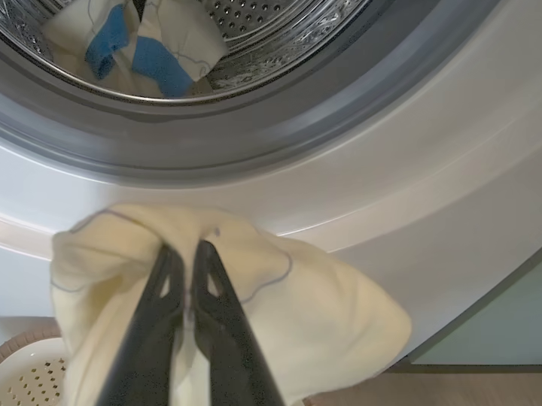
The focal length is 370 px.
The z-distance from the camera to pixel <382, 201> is 26.8 centimeters.
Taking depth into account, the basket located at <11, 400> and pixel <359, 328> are 33.5 centimeters apart.
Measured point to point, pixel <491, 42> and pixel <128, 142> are 20.1 centimeters apart.
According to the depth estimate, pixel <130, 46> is 31.8 centimeters from the camera.
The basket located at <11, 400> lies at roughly 29.0 centimeters from the camera.
